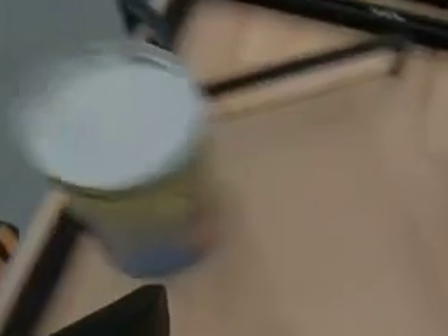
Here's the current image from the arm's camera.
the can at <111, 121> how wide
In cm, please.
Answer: About 6.6 cm.
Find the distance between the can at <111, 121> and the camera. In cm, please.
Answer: About 21.0 cm.
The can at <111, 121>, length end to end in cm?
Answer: About 10.1 cm.
